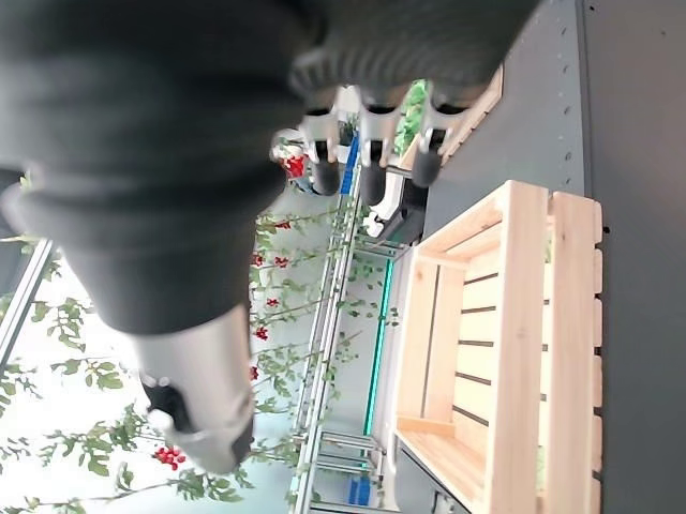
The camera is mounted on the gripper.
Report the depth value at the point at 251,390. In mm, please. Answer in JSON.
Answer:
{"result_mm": 84}
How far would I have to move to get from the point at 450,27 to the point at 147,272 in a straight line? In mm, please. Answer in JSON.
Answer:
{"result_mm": 73}
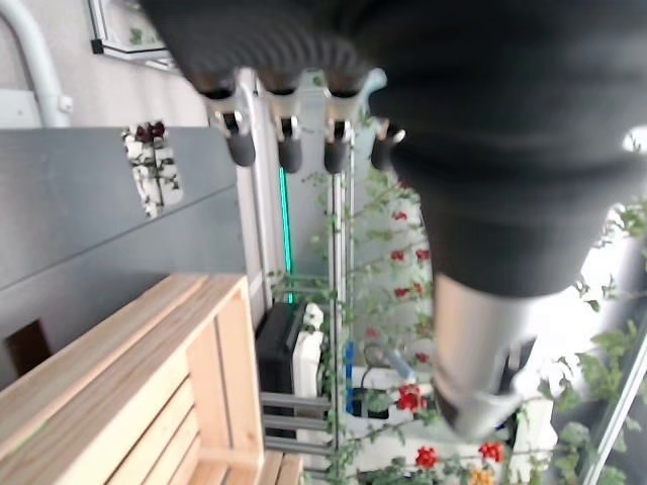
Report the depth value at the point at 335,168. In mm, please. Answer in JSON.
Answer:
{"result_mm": 182}
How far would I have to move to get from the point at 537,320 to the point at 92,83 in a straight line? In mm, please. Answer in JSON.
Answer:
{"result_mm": 1148}
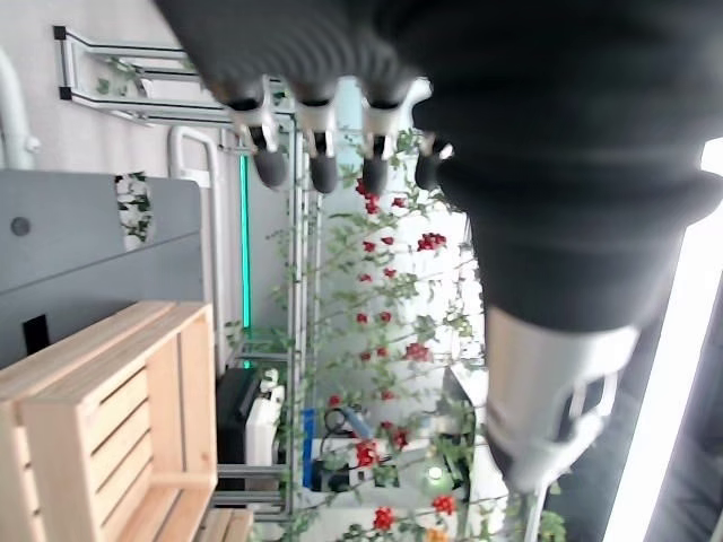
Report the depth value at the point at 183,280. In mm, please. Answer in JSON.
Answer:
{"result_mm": 699}
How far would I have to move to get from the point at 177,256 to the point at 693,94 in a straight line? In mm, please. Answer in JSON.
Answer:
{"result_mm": 745}
